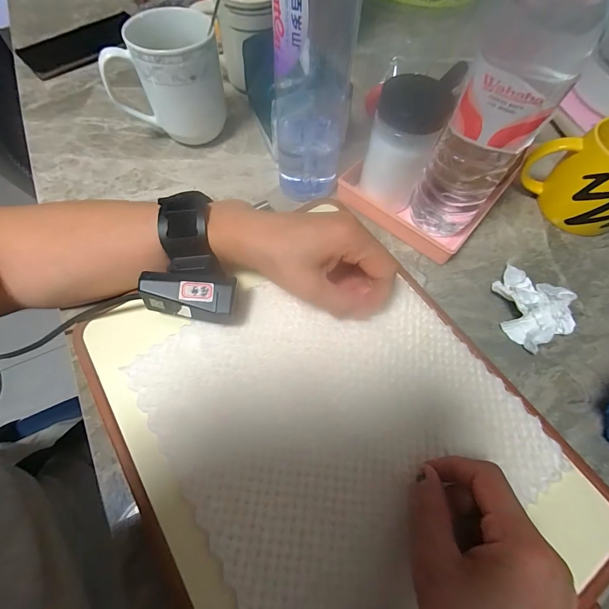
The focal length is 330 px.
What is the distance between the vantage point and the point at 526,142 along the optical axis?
0.234 metres

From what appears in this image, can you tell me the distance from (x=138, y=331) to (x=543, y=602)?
0.935 ft

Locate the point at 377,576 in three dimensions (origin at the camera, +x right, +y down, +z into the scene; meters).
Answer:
(0.044, 0.162, 0.195)

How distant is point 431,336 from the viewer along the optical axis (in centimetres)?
26.4

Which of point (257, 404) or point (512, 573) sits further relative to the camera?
point (257, 404)

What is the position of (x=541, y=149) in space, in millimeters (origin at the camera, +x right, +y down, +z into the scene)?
(235, -153, 324)

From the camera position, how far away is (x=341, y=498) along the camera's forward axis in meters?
0.213

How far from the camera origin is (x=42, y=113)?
39.6 centimetres

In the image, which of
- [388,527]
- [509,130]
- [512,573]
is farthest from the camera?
[509,130]

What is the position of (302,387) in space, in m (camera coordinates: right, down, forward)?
(-0.001, 0.062, 0.245)

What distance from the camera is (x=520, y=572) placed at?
0.474 ft

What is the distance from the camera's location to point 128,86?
0.425 meters

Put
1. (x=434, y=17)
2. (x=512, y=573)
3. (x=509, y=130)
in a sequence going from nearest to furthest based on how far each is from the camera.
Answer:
(x=512, y=573), (x=509, y=130), (x=434, y=17)

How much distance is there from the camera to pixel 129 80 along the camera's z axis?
430mm

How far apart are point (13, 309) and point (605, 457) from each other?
0.481 metres

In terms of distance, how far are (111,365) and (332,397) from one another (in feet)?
0.552

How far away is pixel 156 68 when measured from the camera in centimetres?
29.7

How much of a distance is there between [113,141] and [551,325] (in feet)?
1.595

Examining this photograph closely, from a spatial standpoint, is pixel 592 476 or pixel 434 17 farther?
pixel 434 17

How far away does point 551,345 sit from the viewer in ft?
0.946

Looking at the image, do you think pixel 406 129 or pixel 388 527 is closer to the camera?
pixel 388 527

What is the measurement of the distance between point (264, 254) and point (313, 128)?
0.173 m

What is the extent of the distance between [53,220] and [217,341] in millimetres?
152
